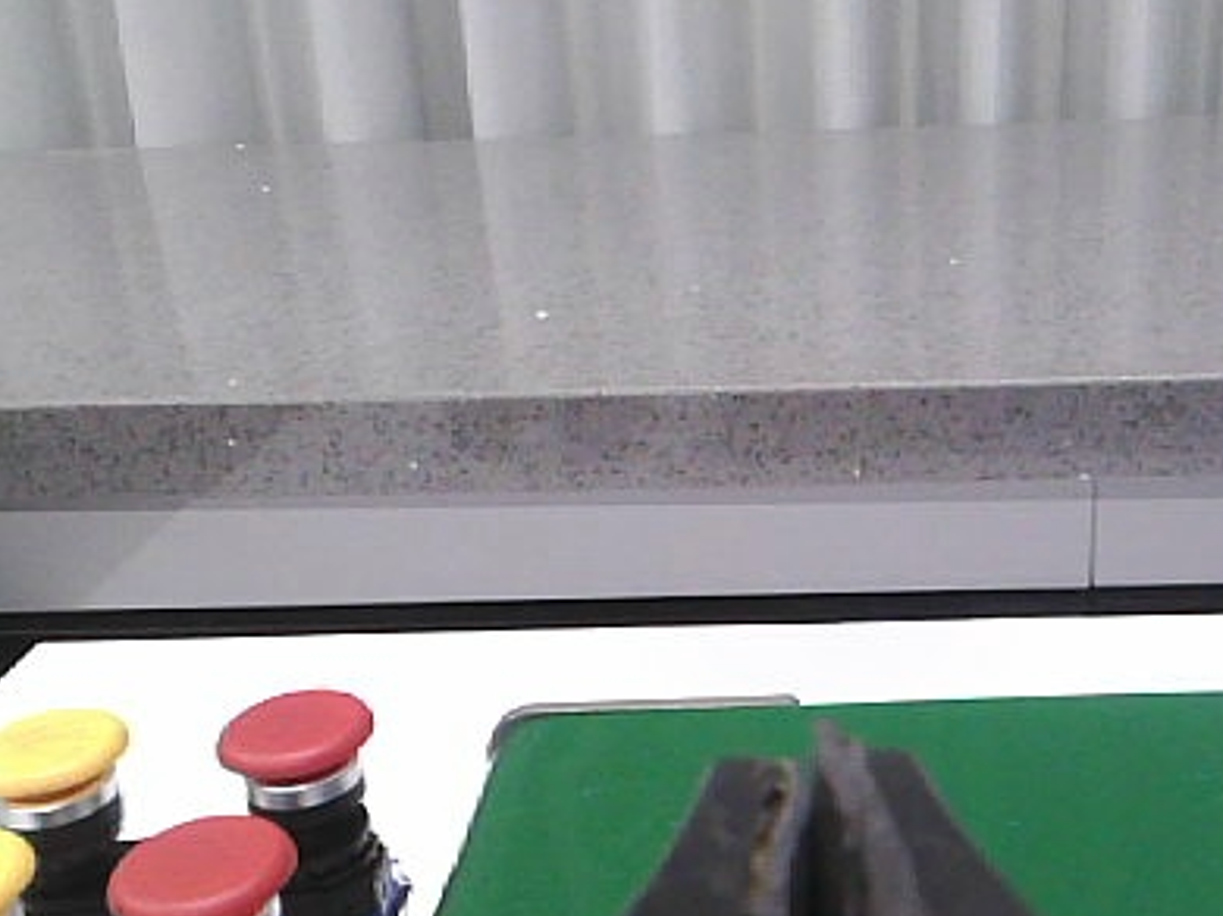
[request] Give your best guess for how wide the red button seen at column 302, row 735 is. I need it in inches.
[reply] 1.4 inches
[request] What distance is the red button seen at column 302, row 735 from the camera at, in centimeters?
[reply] 38.4 centimeters
